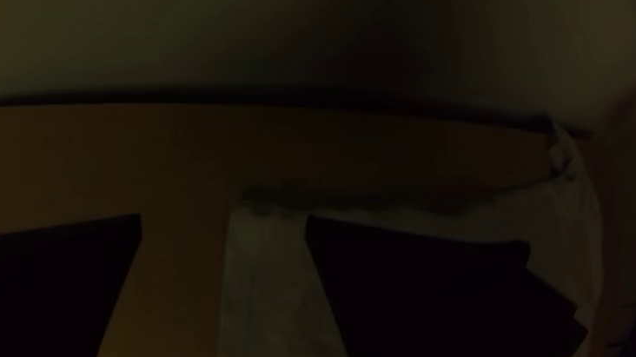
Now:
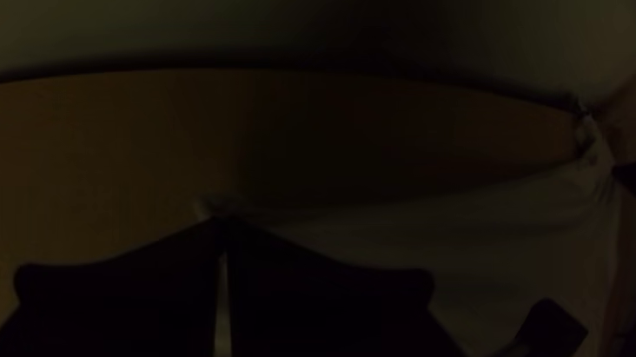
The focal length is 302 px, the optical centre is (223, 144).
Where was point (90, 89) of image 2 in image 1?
[101, 117]
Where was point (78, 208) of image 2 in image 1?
[88, 216]
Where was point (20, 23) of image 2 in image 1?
[39, 54]
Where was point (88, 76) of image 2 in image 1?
[98, 105]
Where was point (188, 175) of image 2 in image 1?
[182, 191]
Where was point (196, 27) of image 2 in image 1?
[192, 67]
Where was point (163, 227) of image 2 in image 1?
[160, 233]
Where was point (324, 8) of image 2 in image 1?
[299, 52]
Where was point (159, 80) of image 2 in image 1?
[159, 112]
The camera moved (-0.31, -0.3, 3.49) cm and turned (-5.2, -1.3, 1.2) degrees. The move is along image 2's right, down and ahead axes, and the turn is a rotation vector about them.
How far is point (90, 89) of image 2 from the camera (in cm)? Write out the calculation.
In image 1: (101, 117)
Lens distortion: too large to triangulate
Depth by eye: about 17.5 cm
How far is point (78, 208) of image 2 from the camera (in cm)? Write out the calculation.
In image 1: (88, 216)
Lens distortion: too large to triangulate
Depth by eye: about 15.2 cm
